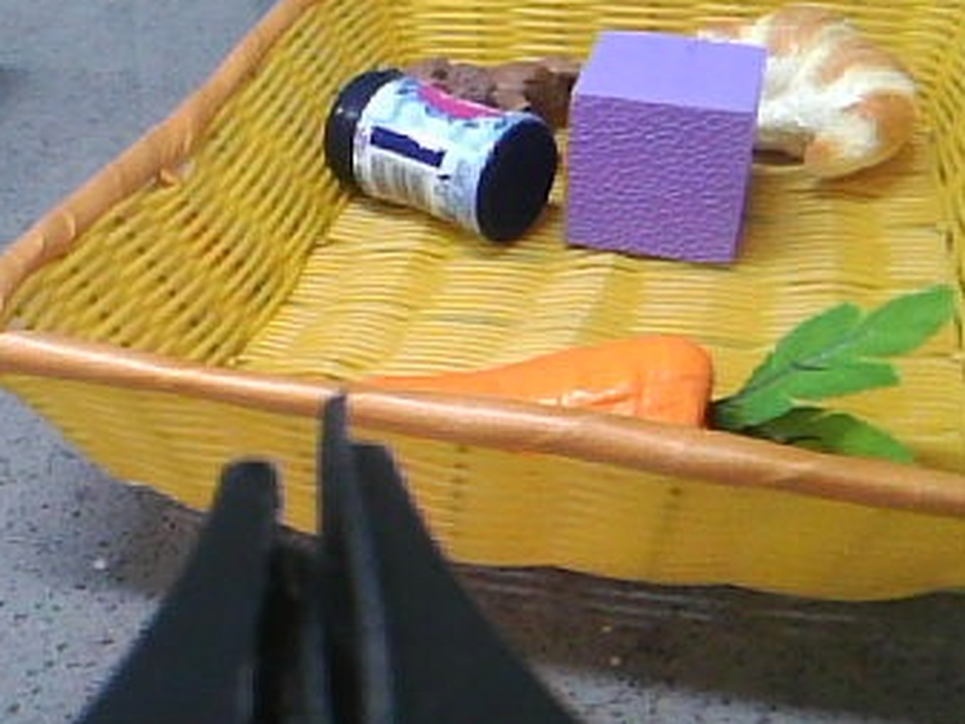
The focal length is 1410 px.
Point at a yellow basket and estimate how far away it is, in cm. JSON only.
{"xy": [188, 308], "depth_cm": 44.4}
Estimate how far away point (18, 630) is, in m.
0.365
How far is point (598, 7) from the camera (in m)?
0.628
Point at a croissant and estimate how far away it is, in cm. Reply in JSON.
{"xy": [840, 101], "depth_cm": 52.0}
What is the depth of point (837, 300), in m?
0.467
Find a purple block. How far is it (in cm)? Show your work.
Pixel: (667, 107)
Edge pixels: (645, 255), (674, 36)
Apparent size = √((674 - 645)² + (255 - 36)²) = 221 px
Actual size ≈ 8.1 cm
Distance = focal length · actual size / apparent size = 1410 · 8.1 / 221 = 51.7 cm
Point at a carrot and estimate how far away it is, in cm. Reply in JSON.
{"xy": [653, 374], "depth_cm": 35.6}
